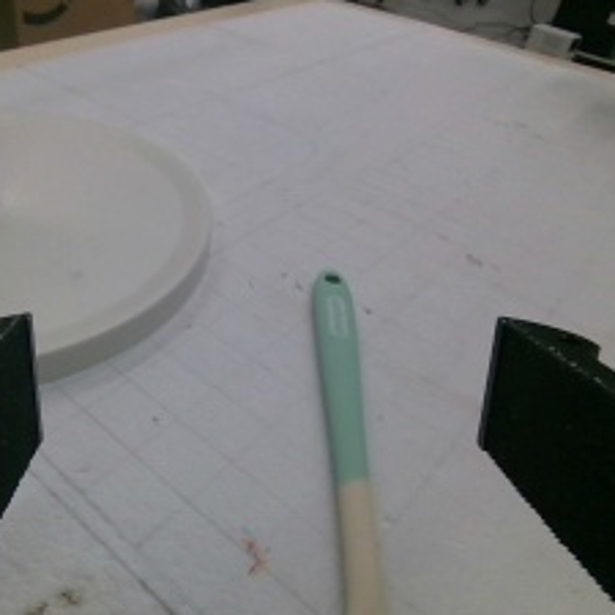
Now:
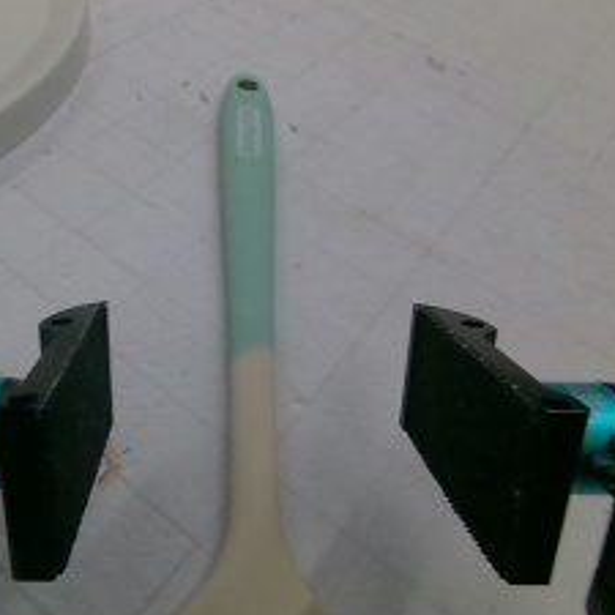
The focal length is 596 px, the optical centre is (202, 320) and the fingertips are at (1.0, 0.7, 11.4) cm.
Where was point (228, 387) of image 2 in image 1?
[337, 507]
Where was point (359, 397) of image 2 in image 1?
[434, 520]
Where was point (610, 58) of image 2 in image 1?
out of view
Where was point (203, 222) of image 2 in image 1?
[307, 383]
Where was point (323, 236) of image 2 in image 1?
[397, 396]
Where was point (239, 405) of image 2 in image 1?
[347, 521]
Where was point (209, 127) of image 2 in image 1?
[305, 309]
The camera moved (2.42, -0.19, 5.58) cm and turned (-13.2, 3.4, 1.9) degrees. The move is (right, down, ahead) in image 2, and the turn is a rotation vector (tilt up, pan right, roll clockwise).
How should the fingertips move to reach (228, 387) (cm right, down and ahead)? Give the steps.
Match in image 1: (337, 507)
Lens distortion: small
Corrected for the turn = (337, 507) rotated by (13.2, -3.4, -1.9) degrees = (299, 359)
Parallax in x = 299 − 228 = 71 px
Pixels from centre = 299 − 202 = 97 px
Depth = (focal length × move right − pixels from centre × move ahead) ÷ parallax = (596 × 2.42 − 97 × 5.58) ÷ 71 = (1442.32 − 541.26) ÷ 71 = 901.06 ÷ 71 = 12.7 cm
Right of the camera = (x − centre x) × depth ÷ focal length = (228 − 202) × 12.7 ÷ 596 = 0.6 cm
Down from the camera = (y − centre y) × depth ÷ focal length = (387 − 320) × 12.7 ÷ 596 = 1.4 cm
Offset = (right, down, depth) − fingertips = (0.6, 1.4, 12.7) − (1.0, 0.7, 11.4) = (-0.4, 0.7, 1.3) cm
Between the fingers? maybe
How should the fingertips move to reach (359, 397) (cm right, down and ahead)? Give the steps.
Match in image 1: (434, 520)
Lens distortion: small
Corrected for the turn = (434, 520) rotated by (13.2, -3.4, -1.9) degrees = (388, 367)
Parallax in y = 367 − 397 = -30 px
Pixels from centre = 367 − 320 = 47 px
Depth = (focal length × move down − pixels from centre × move ahead) ÷ parallax = (596 × (-0.19) − 47 × 5.58) ÷ (-30) = (-113.24 − 262.26) ÷ (-30) = -375.5 ÷ (-30) = 12.5 cm
Right of the camera = (x − centre x) × depth ÷ focal length = (359 − 202) × 12.5 ÷ 596 = 3.3 cm
Down from the camera = (y − centre y) × depth ÷ focal length = (397 − 320) × 12.5 ÷ 596 = 1.6 cm
Offset = (right, down, depth) − fingertips = (3.3, 1.6, 12.5) − (1.0, 0.7, 11.4) = (2.3, 0.9, 1.1) cm
Between the fingers? maybe
